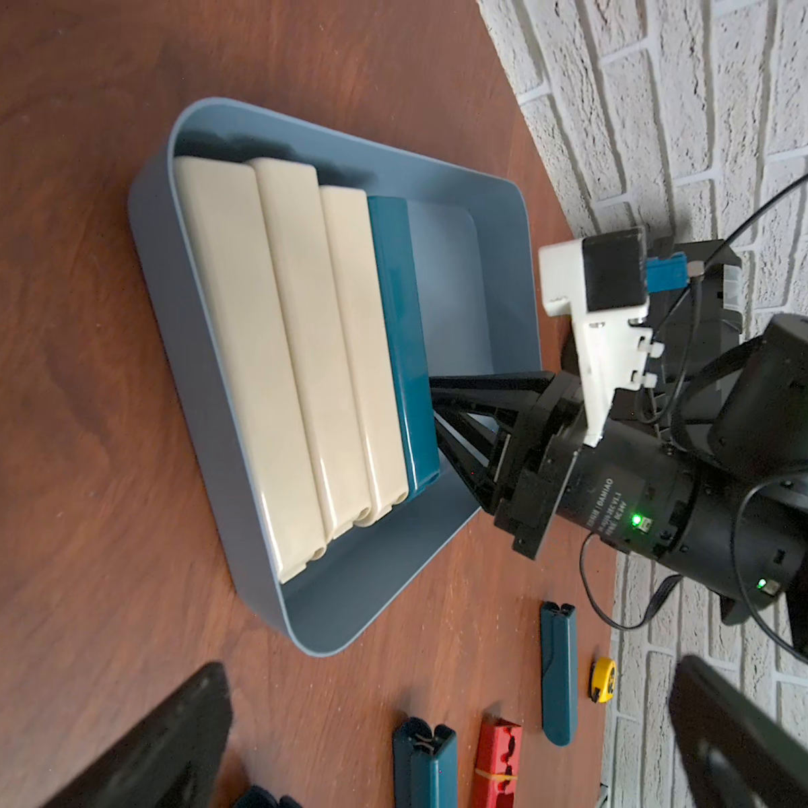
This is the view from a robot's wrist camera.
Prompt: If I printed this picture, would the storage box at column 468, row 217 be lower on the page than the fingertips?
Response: No.

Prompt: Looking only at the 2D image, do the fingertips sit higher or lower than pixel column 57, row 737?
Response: The fingertips are higher in the 2D image.

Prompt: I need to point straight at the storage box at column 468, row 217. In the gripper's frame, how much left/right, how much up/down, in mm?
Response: The in-plane displacement from the gripper axis to the storage box at column 468, row 217 amounts to 8 mm to the right and 57 mm up.

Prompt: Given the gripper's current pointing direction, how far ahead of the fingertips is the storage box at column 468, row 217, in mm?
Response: Along where the gripper points, the separation between its tips and the storage box at column 468, row 217 is 314 mm.

